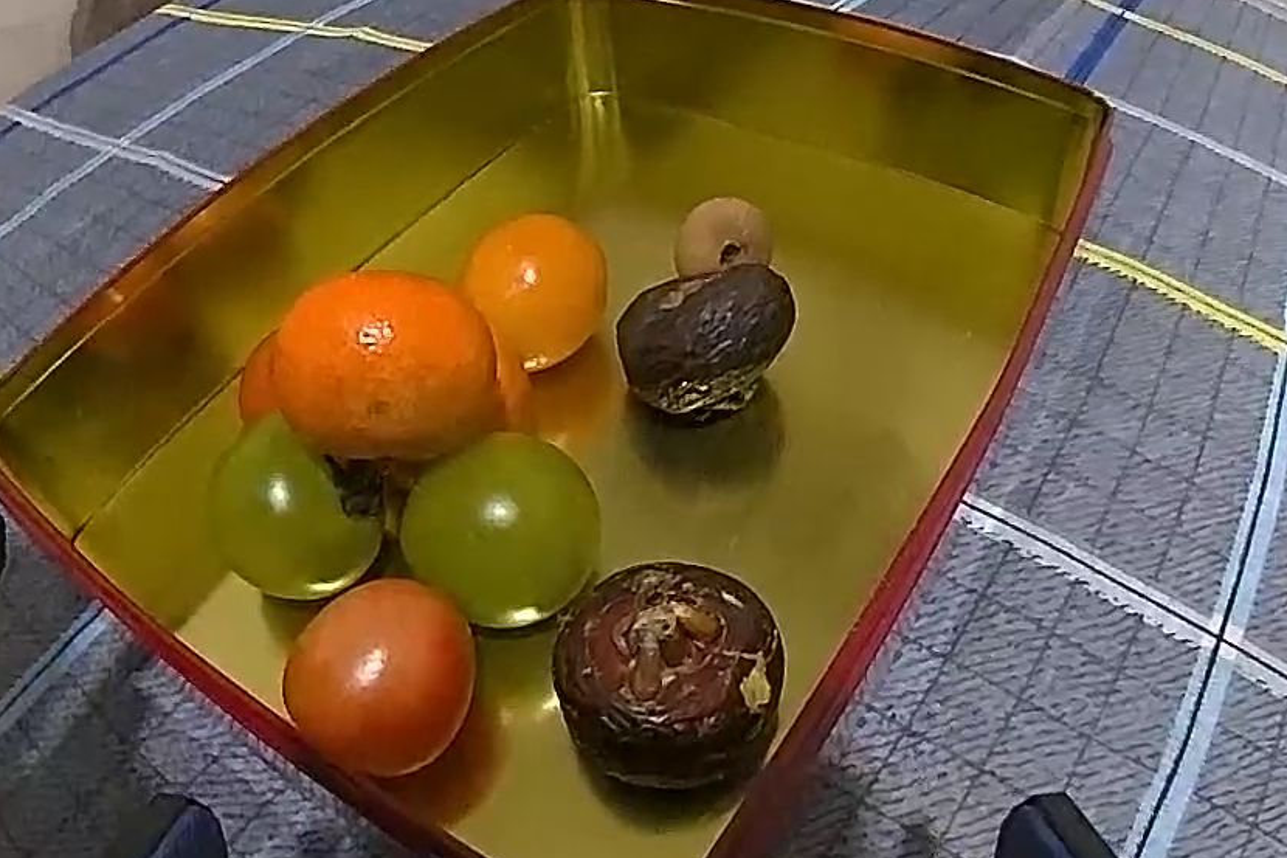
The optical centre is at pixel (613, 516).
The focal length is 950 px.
- Give the 3D coordinates of the small brown nut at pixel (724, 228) relative to the camera origin, in centimeters, with the axis convention x right, y down, z forward.
= (2.8, -7.2, 21.8)
- What would the coordinates of the mandarin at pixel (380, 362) be in the camera's reference frame (x right, y down, z forward), in centimeters?
= (-3.6, -2.7, 14.6)
